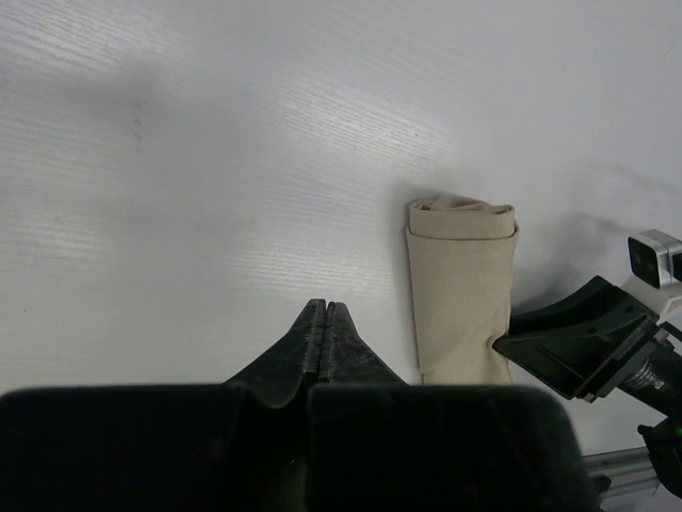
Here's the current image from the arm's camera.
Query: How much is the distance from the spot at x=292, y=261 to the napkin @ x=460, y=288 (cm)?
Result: My estimate is 12.8 cm.
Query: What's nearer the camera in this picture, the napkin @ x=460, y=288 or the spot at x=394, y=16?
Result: The spot at x=394, y=16, by the look of it.
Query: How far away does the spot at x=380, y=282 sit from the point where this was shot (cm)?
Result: Looks like 33.2 cm.
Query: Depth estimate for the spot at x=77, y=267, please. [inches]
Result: It's about 9.3 in away.
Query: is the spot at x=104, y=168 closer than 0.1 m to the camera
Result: no
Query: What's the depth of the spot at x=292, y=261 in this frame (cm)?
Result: Around 29.3 cm.
